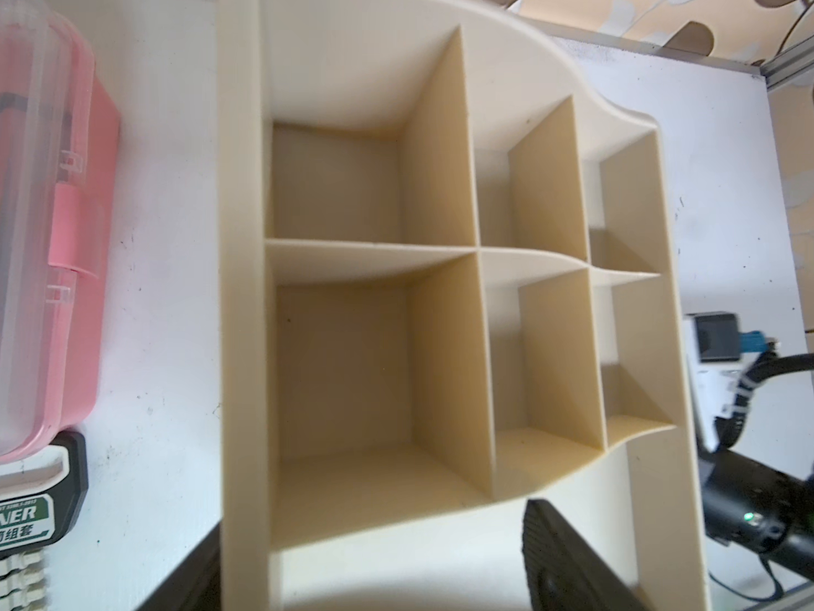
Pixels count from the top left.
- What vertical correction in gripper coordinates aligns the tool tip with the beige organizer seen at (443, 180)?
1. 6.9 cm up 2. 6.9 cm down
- 1
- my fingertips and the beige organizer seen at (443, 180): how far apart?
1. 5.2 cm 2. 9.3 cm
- 2
